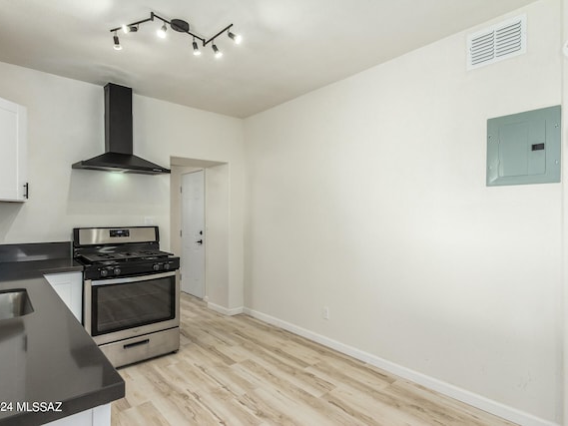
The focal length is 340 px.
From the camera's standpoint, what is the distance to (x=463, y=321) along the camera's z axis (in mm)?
2345

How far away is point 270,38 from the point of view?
2.48 meters

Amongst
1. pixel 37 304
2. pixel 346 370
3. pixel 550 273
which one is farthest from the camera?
pixel 346 370

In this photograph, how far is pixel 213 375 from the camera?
280 cm

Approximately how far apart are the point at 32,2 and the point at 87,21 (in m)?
0.29

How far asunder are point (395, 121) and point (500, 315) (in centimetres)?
162

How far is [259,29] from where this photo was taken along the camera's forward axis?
2362 millimetres

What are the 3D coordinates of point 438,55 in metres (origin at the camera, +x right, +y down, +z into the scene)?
(1.15, -1.17, 2.49)

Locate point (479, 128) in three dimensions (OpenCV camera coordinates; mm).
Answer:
(1323, -573, 2261)

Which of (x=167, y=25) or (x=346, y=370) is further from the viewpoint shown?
(x=346, y=370)

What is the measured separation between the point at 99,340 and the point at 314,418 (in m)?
1.83

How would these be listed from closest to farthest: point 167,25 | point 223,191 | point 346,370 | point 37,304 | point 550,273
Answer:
point 37,304 → point 550,273 → point 167,25 → point 346,370 → point 223,191

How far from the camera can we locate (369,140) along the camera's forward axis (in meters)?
2.98

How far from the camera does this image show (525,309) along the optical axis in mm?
2061

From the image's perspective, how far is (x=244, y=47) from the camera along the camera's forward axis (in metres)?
2.63

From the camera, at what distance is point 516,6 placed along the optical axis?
6.77 feet

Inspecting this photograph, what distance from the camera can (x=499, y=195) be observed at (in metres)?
2.17

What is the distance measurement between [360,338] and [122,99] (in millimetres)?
3227

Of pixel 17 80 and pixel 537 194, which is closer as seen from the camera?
pixel 537 194

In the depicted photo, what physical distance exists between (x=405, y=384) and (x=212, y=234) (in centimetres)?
309

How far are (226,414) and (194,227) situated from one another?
11.2 ft

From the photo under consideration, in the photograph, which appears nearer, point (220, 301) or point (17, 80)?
point (17, 80)

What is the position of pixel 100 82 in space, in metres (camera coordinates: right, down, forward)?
(-1.78, -1.27, 3.39)
